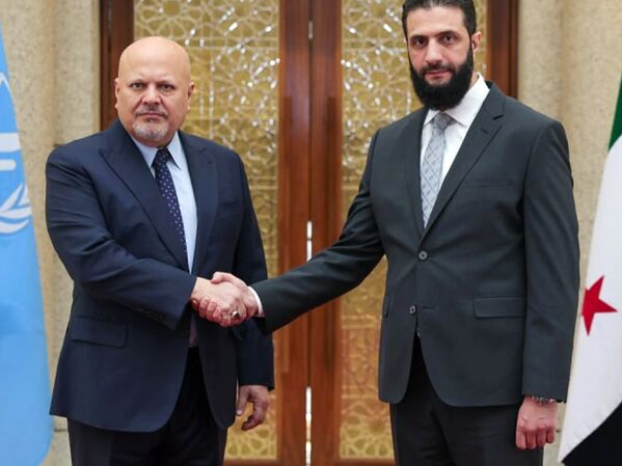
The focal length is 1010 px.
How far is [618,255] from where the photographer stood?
3.07 meters

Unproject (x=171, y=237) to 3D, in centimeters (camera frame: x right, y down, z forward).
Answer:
(-37, 1, 269)

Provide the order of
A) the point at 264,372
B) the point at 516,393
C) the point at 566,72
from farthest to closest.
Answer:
1. the point at 566,72
2. the point at 264,372
3. the point at 516,393

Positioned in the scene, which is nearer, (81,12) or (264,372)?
(264,372)

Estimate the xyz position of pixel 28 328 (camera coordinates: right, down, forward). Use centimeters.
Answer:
(-100, 34, 355)

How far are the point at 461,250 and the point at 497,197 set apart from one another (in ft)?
0.52

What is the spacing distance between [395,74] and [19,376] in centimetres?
223

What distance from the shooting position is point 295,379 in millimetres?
4757

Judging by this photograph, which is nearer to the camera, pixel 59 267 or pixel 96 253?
pixel 96 253

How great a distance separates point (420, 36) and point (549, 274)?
2.23 ft

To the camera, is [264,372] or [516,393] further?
[264,372]

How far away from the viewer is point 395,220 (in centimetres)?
260

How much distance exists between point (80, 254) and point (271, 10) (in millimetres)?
2415

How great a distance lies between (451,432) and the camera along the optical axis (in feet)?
8.19

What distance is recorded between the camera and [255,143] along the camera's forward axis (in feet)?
15.5

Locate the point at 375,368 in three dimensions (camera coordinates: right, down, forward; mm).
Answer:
(307, 648, 4789)

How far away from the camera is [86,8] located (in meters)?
4.56

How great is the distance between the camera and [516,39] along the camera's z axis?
469 centimetres

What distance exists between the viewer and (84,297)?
270 centimetres

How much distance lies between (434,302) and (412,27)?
698mm

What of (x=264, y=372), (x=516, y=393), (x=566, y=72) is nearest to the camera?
(x=516, y=393)

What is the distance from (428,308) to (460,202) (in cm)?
28

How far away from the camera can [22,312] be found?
3.53 meters
